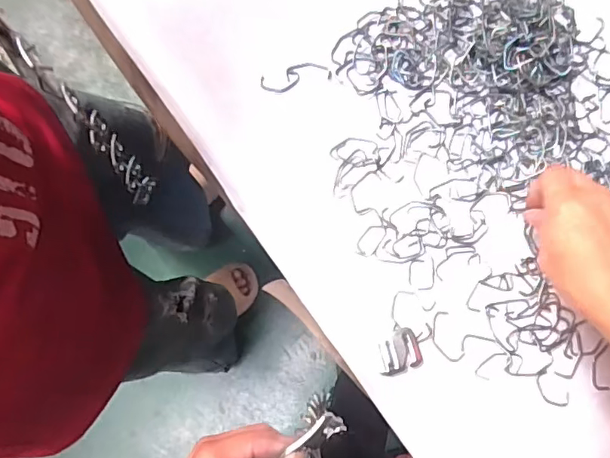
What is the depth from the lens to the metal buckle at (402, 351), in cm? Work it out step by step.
Edges: (397, 326), (397, 375)
Physical size across the view ≈ 3.7 cm
Size in the image = 375 - 326 = 49 px
Focal length ≈ 530 px
Depth = focal length × physical size / size in the image = 530 × 3.7 / 49 = 40.0 cm
